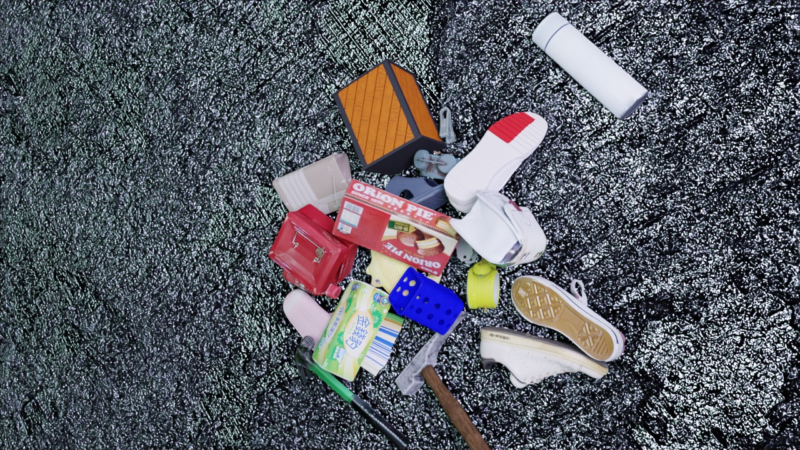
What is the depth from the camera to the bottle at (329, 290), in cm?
130.5
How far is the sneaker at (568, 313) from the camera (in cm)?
105.2
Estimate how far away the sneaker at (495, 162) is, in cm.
111.0
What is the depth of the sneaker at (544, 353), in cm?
107.4
